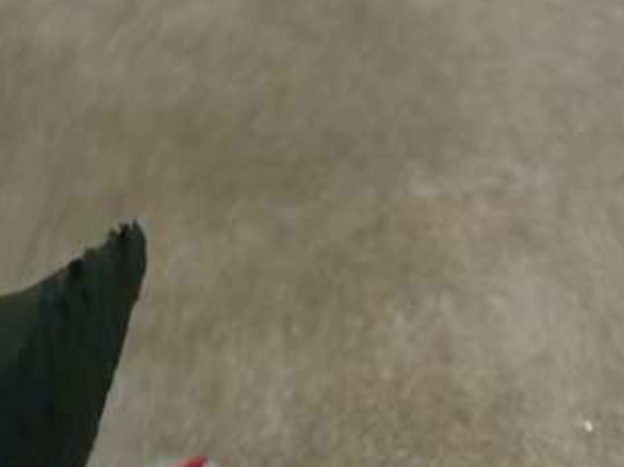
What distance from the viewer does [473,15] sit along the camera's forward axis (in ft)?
1.623

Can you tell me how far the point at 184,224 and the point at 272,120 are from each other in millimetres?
78

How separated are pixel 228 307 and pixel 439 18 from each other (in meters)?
0.243

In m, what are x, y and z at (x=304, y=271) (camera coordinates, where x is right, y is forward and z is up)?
(-0.004, 0.364, -0.016)

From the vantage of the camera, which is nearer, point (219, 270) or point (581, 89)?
point (219, 270)

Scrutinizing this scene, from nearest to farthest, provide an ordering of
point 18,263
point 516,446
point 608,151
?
point 18,263, point 516,446, point 608,151

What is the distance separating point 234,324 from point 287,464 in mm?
59

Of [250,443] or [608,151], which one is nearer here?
[250,443]

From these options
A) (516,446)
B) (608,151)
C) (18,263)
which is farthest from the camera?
(608,151)

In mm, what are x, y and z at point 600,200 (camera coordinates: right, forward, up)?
(217, 479, 19)

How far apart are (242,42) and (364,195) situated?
0.101 metres

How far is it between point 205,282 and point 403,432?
121 mm

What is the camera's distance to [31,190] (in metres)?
0.320

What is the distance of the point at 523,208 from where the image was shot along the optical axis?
44.6cm

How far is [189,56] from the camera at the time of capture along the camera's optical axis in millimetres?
384

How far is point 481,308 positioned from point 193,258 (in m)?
0.178

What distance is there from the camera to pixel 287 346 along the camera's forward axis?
34.5cm

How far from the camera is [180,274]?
13.27 inches

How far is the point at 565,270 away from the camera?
1.447ft

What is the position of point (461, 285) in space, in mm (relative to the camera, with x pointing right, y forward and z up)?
(93, 403, -24)

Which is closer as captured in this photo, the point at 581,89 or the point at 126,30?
the point at 126,30

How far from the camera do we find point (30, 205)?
0.318 m

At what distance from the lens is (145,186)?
0.346 m
